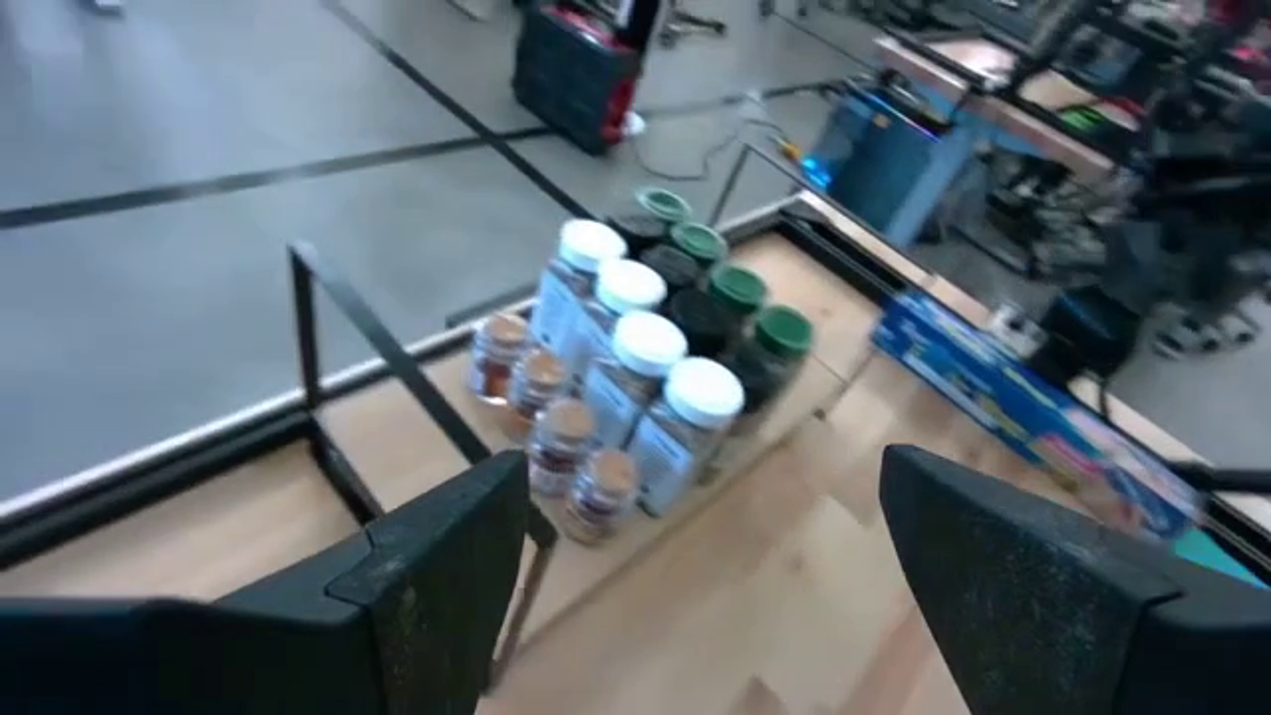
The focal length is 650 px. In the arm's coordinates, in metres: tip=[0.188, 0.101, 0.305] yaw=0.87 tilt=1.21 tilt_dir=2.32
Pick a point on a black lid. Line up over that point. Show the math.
Black lid: pixel (707, 324)
Where the gripper would land: below the image
Error right in the image ≈ 0.083 m
Error up in the image ≈ 0.260 m
Image right, in the arm's axes = (cos(yaw), sin(yaw)) = (cos(0.87), sin(0.87)) = (0.645, 0.764)
Image up, in the arm's axes = (-sin(yaw), cos(yaw)) = (-0.764, 0.645)
Move = error right × image right + error up × image up = 0.083 × (0.645, 0.764) + 0.260 × (-0.764, 0.645) = (-0.145, 0.231) m
Target = tip + move = (0.188, 0.101) + (-0.145, 0.231) = (0.043, 0.332) m
Length of the move = √((-0.145)² + 0.231²) = 0.273 m
Lined up before the move (within 0.02 m)? 0.273 ≥ 0.02, so no
